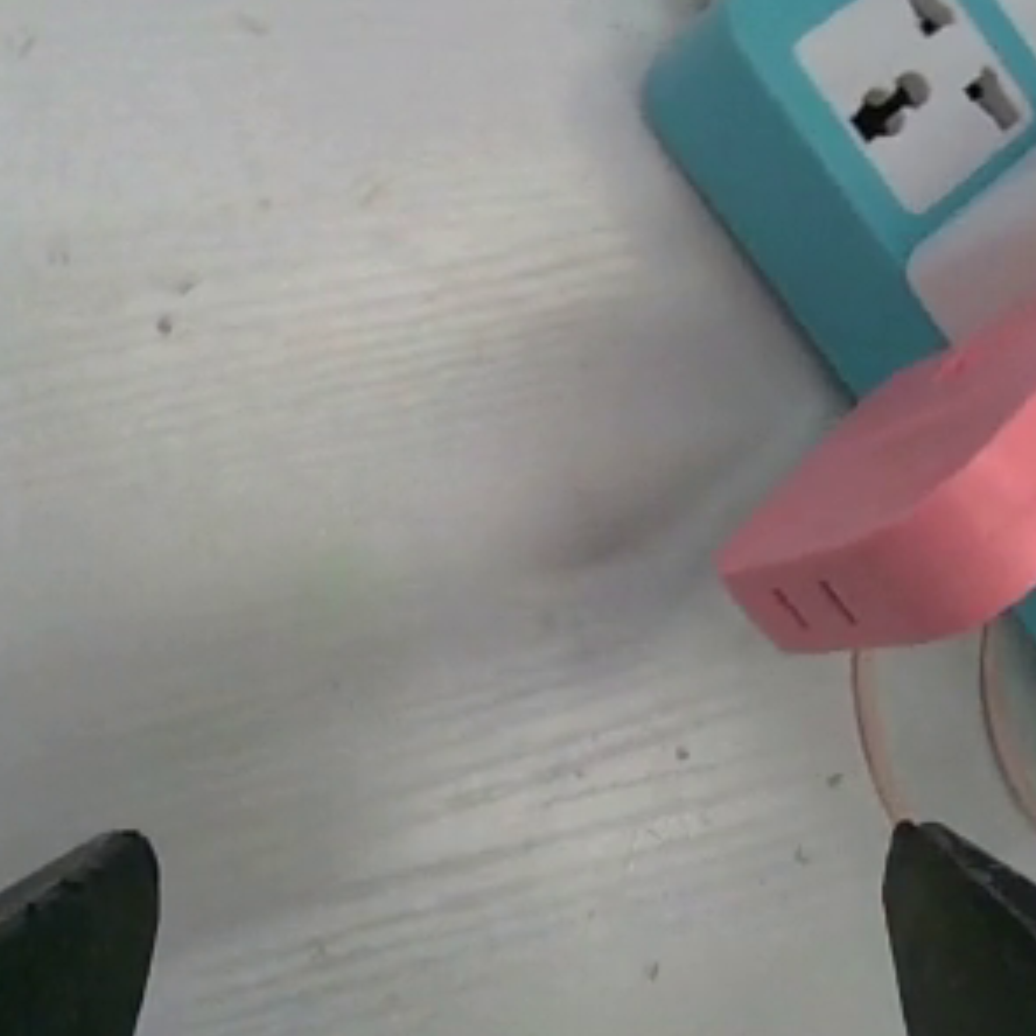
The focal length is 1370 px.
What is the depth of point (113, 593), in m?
0.21
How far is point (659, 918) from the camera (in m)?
0.25
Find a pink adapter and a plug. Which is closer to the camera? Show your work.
Pink adapter: at (978, 467), depth ≈ 14.8 cm
Plug: at (852, 89), depth ≈ 20.9 cm
Depths: 14.8 < 20.9
Answer: pink adapter
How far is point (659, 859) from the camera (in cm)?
24.7
